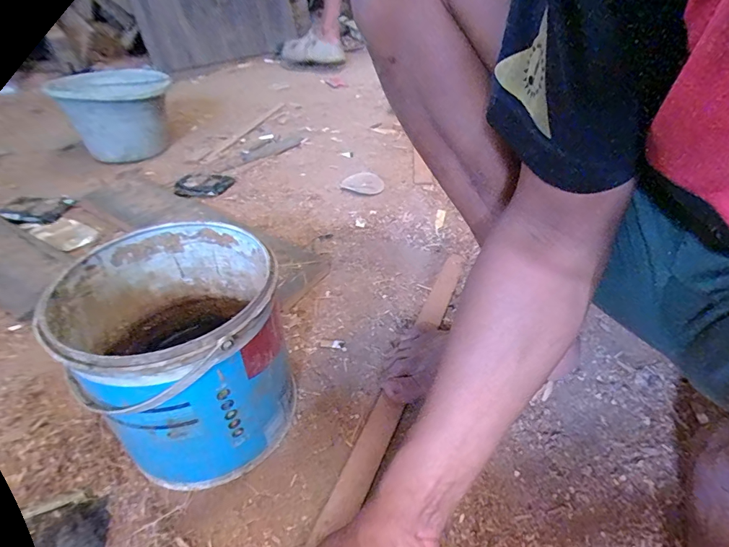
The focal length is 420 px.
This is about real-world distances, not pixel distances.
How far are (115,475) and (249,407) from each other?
0.544 feet

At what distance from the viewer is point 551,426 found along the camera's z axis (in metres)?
0.458

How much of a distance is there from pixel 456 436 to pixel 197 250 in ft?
1.063

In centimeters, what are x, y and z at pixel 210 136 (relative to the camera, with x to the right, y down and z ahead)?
(-43.6, -38.9, 117.8)

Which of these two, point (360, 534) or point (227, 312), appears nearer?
point (360, 534)

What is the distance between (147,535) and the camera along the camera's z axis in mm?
372

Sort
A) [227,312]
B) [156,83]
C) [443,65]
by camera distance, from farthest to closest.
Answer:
[156,83] > [227,312] > [443,65]

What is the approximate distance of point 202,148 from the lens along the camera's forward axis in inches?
43.25

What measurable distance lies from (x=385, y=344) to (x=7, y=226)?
0.751 meters

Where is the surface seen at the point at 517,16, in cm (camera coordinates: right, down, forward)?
(9.9, -16.6, 26.9)

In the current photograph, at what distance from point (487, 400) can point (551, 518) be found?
18.1cm

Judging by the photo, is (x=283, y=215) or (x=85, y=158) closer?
(x=283, y=215)

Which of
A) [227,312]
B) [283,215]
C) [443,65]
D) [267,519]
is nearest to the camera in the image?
[443,65]

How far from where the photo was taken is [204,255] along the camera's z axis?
457 mm

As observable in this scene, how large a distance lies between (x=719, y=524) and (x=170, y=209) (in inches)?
33.91

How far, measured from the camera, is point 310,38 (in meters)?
1.841

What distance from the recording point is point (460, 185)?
0.402 meters

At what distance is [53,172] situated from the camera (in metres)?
1.011

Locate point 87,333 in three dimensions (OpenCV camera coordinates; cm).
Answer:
(-26.8, 5.8, 40.4)

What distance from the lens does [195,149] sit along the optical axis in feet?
3.576

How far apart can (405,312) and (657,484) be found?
33.3cm

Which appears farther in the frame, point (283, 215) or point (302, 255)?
point (283, 215)

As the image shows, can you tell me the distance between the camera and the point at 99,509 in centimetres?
38.6
